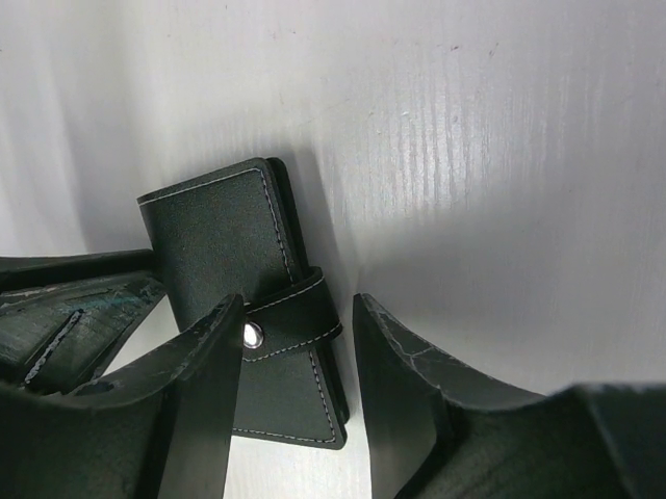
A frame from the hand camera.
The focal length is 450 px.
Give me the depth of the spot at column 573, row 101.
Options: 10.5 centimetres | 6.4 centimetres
10.5 centimetres
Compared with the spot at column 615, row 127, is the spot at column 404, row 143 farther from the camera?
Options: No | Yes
Yes
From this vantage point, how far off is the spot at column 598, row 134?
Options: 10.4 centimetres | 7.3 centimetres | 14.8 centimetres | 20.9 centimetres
10.4 centimetres
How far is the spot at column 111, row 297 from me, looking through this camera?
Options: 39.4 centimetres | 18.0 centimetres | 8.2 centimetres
18.0 centimetres
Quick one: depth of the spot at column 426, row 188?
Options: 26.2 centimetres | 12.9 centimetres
12.9 centimetres
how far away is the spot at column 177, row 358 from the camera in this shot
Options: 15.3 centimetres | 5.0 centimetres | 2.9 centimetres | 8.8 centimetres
8.8 centimetres
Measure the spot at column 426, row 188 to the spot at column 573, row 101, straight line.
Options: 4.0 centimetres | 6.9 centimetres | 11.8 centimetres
4.0 centimetres
